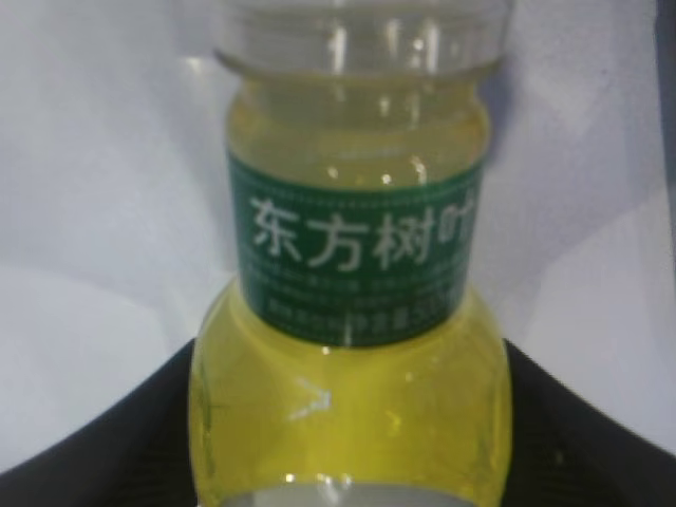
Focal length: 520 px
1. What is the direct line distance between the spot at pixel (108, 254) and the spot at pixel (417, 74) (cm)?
8.5 cm.
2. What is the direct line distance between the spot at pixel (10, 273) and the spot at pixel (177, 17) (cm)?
8.0 cm.
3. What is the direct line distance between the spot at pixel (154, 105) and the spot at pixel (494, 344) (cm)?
8.7 cm.
